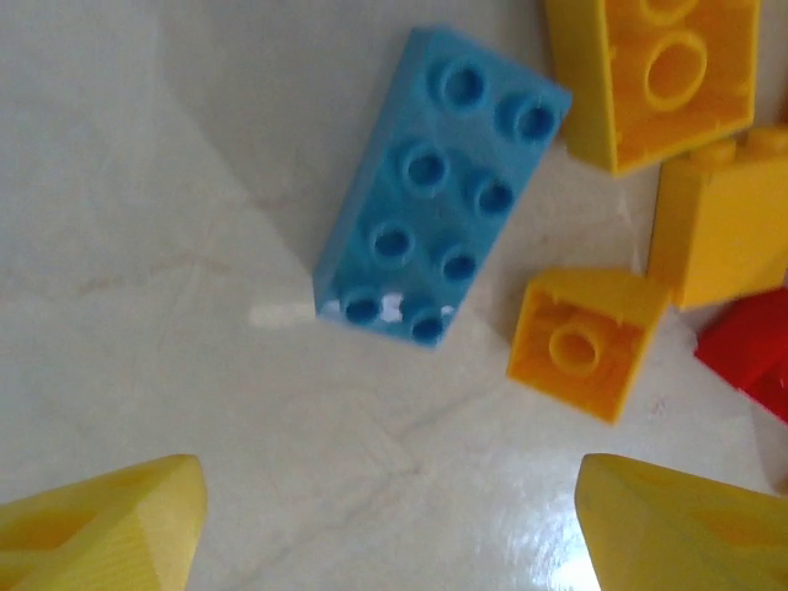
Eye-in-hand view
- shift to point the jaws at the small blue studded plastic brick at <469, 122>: right: 0.6 inches, then up: 2.4 inches
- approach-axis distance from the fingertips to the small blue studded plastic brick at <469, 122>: 1.1 inches
